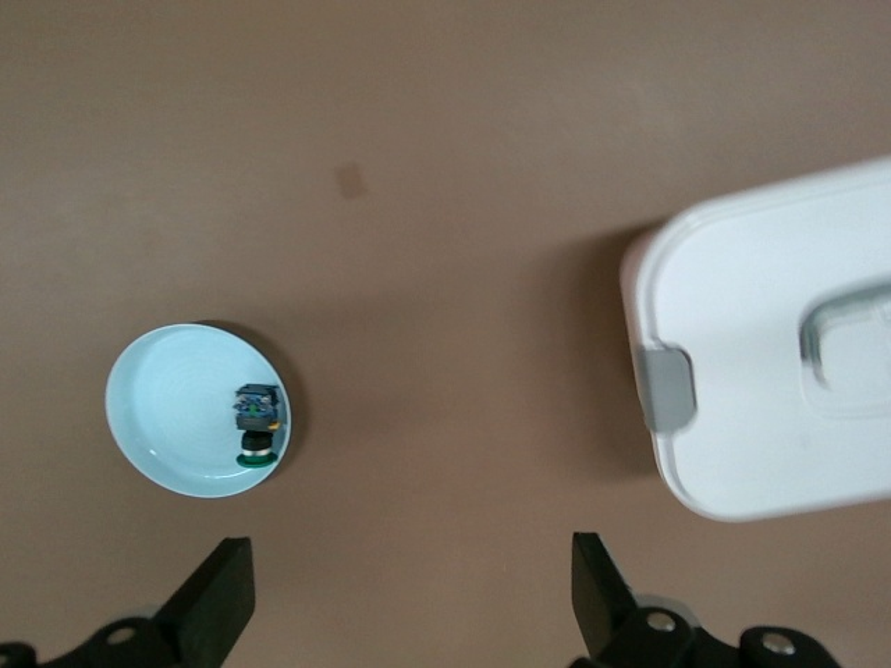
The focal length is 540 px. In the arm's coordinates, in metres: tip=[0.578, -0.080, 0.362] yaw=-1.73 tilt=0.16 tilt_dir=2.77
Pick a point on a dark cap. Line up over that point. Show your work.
Dark cap: pixel (255, 423)
Spot straight below the gripper: (451, 310)
Error right in the image ≈ -0.192 m
Error up in the image ≈ -0.103 m
Image right, in the arm's axes = (cos(yaw), sin(yaw)) = (cos(-1.73), sin(-1.73)) = (-0.159, -0.987)
Image up, in the arm's axes = (-sin(yaw), cos(yaw)) = (0.987, -0.159)
Move = error right × image right + error up × image up = -0.192 × (-0.159, -0.987) + (-0.103) × (0.987, -0.159) = (-0.071, 0.206) m
Target = tip + move = (0.578, -0.080) + (-0.071, 0.206) = (0.507, 0.126) m
Distance to move = √((-0.071)² + 0.206²) = 0.218 m
Lined up to begin with (within 0.02 m)? 0.218 ≥ 0.02, so no
